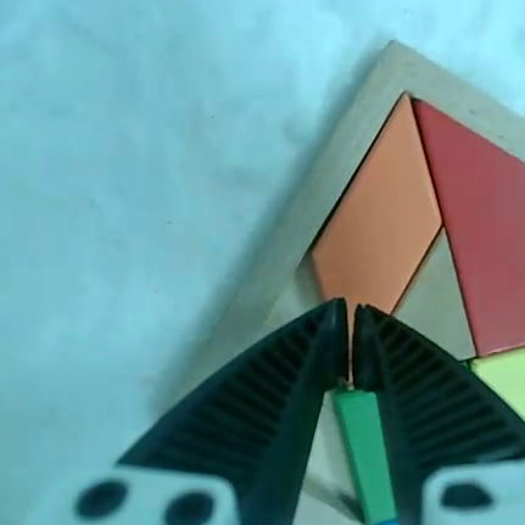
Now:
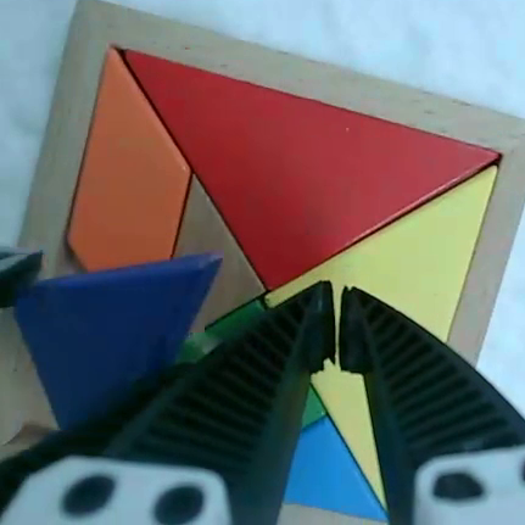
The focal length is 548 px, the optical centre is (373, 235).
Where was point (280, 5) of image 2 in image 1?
out of view
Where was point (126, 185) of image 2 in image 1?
[379, 220]
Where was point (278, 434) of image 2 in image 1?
on the gripper
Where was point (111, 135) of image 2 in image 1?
[380, 171]
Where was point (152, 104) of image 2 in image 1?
[426, 154]
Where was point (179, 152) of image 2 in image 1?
[436, 204]
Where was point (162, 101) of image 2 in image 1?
[436, 154]
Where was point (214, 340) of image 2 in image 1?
hidden
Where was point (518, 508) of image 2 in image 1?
on the gripper
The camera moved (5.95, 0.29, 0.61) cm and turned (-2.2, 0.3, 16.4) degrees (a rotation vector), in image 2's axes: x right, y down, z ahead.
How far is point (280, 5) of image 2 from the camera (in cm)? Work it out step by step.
Match in image 1: out of view, so can't triangulate
Depth: about 14.2 cm
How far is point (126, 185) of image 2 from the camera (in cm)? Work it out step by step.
Match in image 1: (379, 220)
Lens distortion: small
Corrected for the turn = (379, 220) rotated by (2.2, -0.3, -16.4) degrees = (369, 199)
Parallax in x = 369 - 126 = 243 px
Pixels from centre = 369 - 373 = -4 px
Depth = (focal length * move right - pixels from centre * move ahead) / parallax = (548 * 5.95 - (-4) * 0.61) / 243 = (3260.6 - (-2.44)) / 243 = 3263.04 / 243 = 13.4 cm
